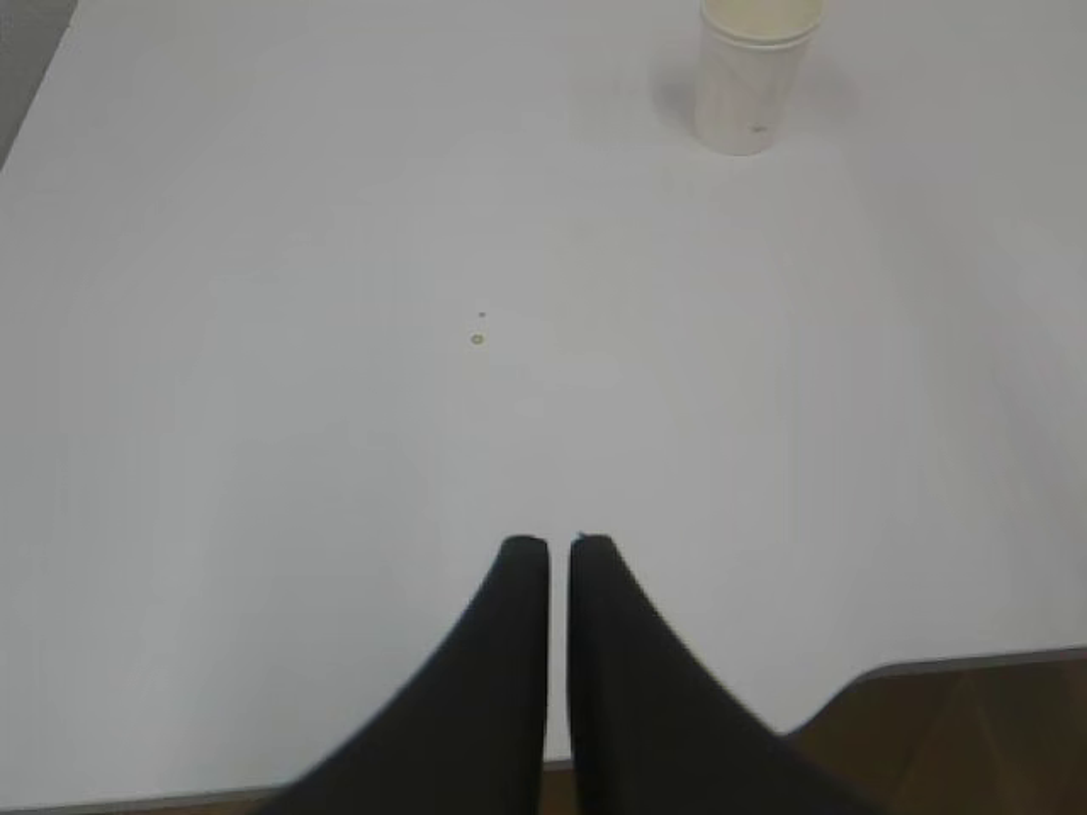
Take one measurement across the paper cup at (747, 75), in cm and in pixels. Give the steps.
Real size ≈ 5.6 cm
Edge pixels: (699, 72), (793, 79)
Apparent size = √((793 − 699)² + (79 − 72)²) = 94 px
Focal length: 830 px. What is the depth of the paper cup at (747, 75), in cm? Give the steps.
Distance from the camera = focal length × real size / apparent size = 830 × 5.6 / 94 = 49.4 cm
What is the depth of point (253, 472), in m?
0.403
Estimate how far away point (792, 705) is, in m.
0.340
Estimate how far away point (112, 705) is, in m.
0.340
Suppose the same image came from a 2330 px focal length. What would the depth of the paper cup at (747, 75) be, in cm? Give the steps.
Distance from the camera = focal length × real size / apparent size = 2330 × 5.6 / 94 = 138.8 cm
